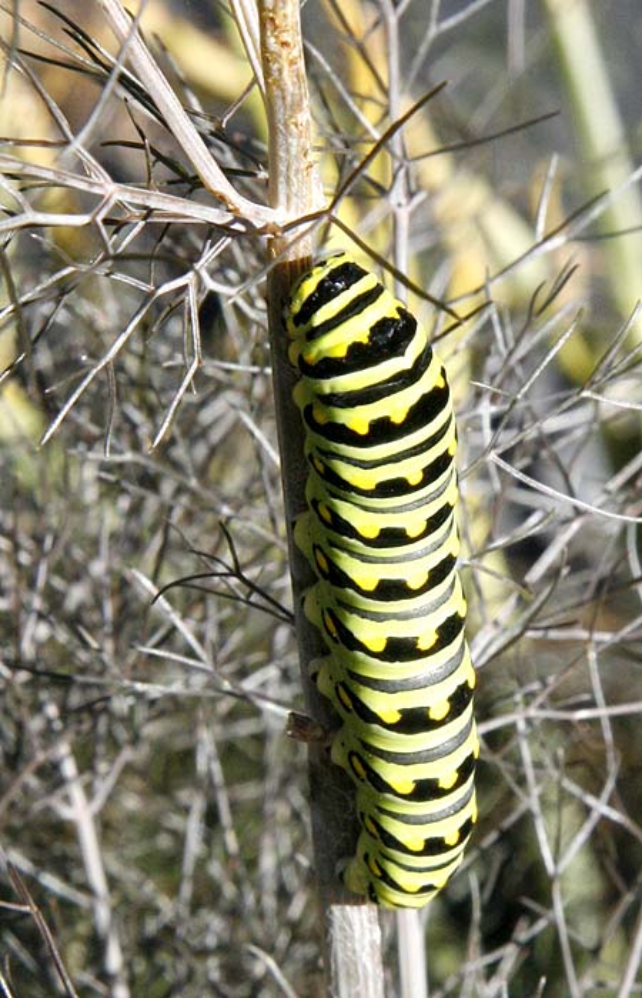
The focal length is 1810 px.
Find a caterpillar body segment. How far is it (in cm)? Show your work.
Location: (388, 578)
Edge pixels: (343, 253), (423, 904)
Apparent span = sqrt((423 - 343)^2 + (904 - 253)^2) = 656 px
Actual span ≈ 4.4 cm
Depth = focal length * actual span / apparent span = 1810 * 4.4 / 656 = 12.1 cm
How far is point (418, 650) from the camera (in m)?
0.124
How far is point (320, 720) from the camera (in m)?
0.130
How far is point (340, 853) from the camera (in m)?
0.134
